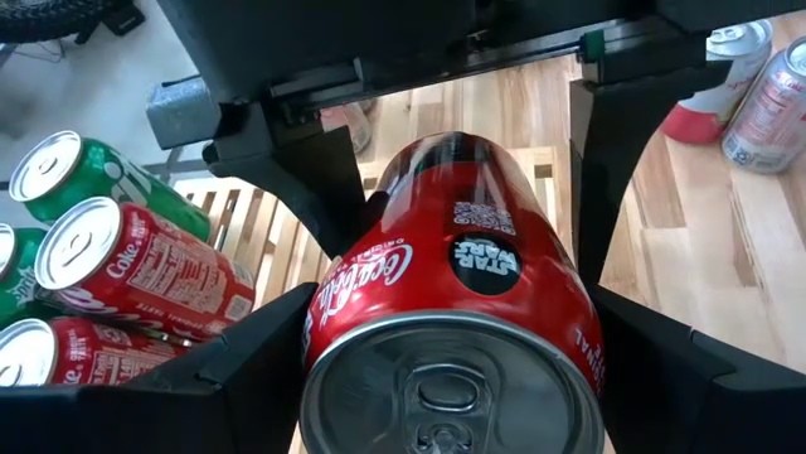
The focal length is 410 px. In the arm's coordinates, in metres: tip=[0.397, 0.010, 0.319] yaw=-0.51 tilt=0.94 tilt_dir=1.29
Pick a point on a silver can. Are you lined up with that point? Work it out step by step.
Silver can: pixel (765, 138)
Going straight down, the gripper lands at: (443, 301)
Gap right in the image ~ 0.261 m
Gap up in the image ~ 0.231 m
Image right, in the arm's axes = (cos(yaw), sin(yaw)) = (cos(-0.51), sin(-0.51)) = (0.873, -0.488)
Image up, in the arm's axes = (-sin(yaw), cos(yaw)) = (0.488, 0.873)
Move = gap right * image right + gap up * image up = 0.261 * (0.873, -0.488) + 0.231 * (0.488, 0.873) = (0.341, 0.074) m
New position = tip + move = (0.397, 0.010) + (0.341, 0.074) = (0.738, 0.084) m
Length of the move = sqrt(0.341**2 + 0.074**2) = 0.349 m
Lined up (within 0.02 m)? 0.349 >= 0.02, so no
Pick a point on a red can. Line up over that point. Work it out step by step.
Red can: pixel (68, 351)
Going straight down, the gripper lands at: (443, 301)
Gap right in the image ~ -0.187 m
Gap up in the image ~ 0.010 m, after correcting for the viewing angle (in raw pixels, the point is below the landing spot)
Image right, in the arm's axes = (cos(yaw), sin(yaw)) = (cos(-0.51), sin(-0.51)) = (0.873, -0.488)
Image up, in the arm's axes = (-sin(yaw), cos(yaw)) = (0.488, 0.873)
Move = gap right * image right + gap up * image up = -0.187 * (0.873, -0.488) + 0.010 * (0.488, 0.873) = (-0.158, 0.100) m
New position = tip + move = (0.397, 0.010) + (-0.158, 0.100) = (0.239, 0.110) m
Length of the move = sqrt((-0.158)**2 + 0.100**2) = 0.187 m
Lined up to begin with (within 0.02 m)? 0.187 >= 0.02, so no
